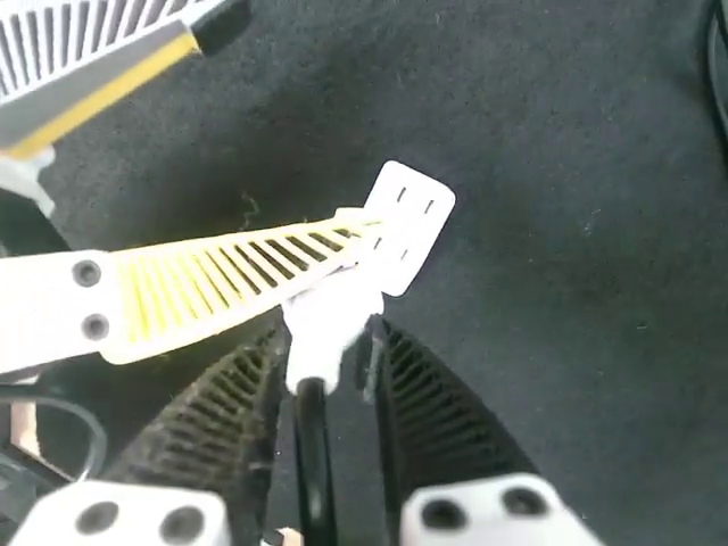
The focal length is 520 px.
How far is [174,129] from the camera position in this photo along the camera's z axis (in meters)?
0.21

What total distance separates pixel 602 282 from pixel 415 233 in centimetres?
8.9

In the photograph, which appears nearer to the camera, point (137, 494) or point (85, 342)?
point (137, 494)

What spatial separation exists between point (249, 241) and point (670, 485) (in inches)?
10.45

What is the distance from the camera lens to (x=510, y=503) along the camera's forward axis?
0.08 m

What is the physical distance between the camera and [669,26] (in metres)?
0.20

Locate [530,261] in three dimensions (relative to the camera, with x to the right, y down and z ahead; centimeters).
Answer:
(7.8, -0.3, 23.2)

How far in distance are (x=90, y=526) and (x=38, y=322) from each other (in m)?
0.05

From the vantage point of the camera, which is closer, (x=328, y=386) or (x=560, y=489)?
(x=328, y=386)

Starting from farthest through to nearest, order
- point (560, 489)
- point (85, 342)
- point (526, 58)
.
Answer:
point (560, 489) → point (526, 58) → point (85, 342)

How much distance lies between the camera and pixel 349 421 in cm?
25.9

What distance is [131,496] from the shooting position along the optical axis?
0.08 m

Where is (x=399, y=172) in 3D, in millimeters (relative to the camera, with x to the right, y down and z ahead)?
(18, -40, 217)

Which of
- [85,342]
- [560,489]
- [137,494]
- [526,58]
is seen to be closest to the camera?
[137,494]

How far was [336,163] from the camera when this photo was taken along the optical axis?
0.22 meters

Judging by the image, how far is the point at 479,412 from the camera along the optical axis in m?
0.10

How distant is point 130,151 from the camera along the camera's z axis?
8.56 inches

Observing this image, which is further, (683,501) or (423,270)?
(683,501)

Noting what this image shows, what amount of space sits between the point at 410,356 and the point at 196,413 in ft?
0.16

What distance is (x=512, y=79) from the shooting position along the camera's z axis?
0.21 m

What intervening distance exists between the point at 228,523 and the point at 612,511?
0.27 metres

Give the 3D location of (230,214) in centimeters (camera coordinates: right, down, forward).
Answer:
(-5.5, -2.4, 22.6)

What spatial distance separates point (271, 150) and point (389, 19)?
0.07 meters
